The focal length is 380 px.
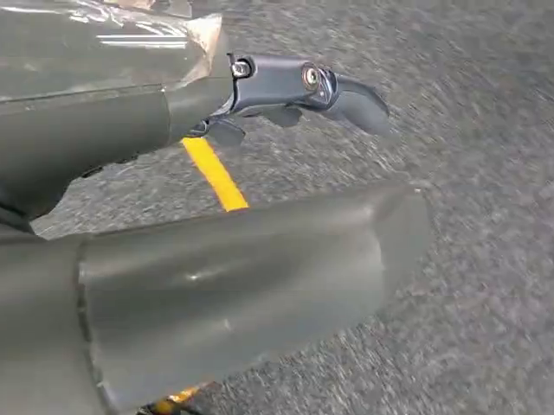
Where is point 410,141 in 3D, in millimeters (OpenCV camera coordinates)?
(254, -126, 704)

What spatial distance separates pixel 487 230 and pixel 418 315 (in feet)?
0.644

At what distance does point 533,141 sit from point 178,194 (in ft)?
2.212

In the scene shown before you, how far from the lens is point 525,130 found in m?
0.702

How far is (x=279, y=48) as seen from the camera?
0.745 m

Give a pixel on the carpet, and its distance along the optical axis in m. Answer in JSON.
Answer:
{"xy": [512, 260], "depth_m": 0.632}

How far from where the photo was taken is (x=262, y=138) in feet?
2.304

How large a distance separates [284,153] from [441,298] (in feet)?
1.228

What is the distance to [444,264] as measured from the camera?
63.9 cm

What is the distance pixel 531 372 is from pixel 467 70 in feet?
1.849

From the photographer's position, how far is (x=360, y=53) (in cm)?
75.1

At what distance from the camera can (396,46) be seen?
75.2 cm

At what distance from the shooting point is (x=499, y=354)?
59.2cm

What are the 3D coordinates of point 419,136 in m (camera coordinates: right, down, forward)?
(0.271, -0.136, 0.706)

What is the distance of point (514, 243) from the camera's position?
0.639 meters
